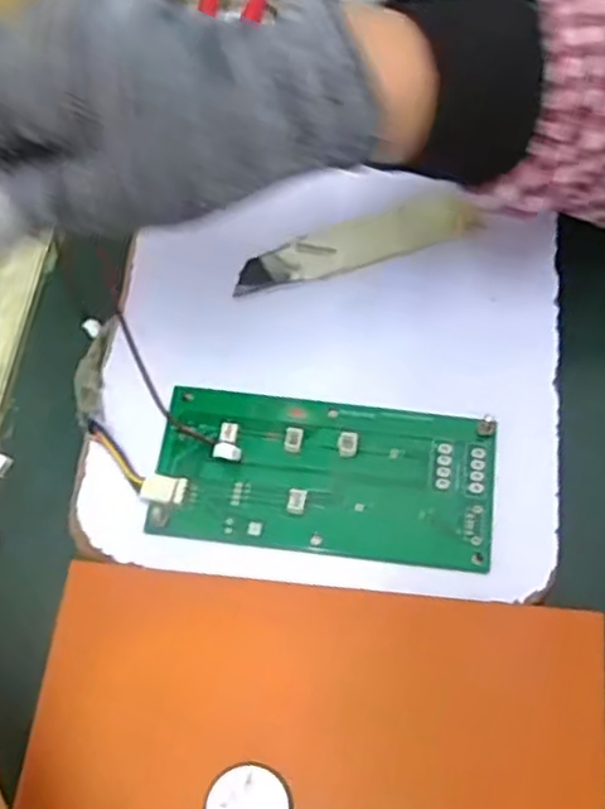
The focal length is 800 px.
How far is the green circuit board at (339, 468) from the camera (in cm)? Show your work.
Edge pixels: (156, 461), (494, 497)
True size: about 13.6 cm
Apparent size = sqrt((494 - 156)^2 + (497 - 461)^2) = 340 px
Distance from the camera = focal length * true size / apparent size = 800 * 13.6 / 340 = 32.0 cm
